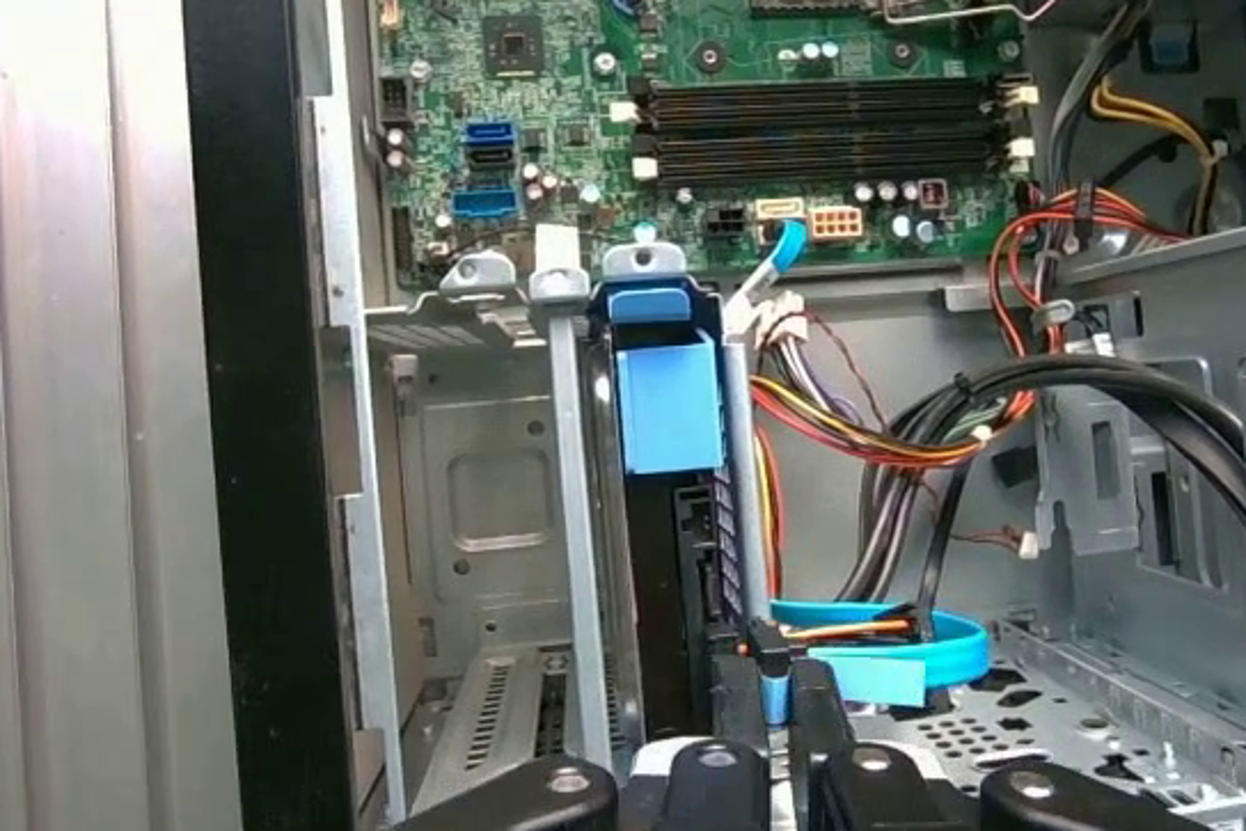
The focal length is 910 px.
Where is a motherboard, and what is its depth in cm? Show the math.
Location: (637, 46)
Edge pixels: (378, 43), (1014, 15)
Apparent size = sqrt((1014 - 378)^2 + (43 - 15)^2) = 637 px
Physical size ≈ 24.2 cm
Distance from the camera = focal length * physical size / apparent size = 910 * 24.2 / 637 = 34.6 cm
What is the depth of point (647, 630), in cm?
19.2
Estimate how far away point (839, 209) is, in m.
0.334
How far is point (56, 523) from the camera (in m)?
0.319
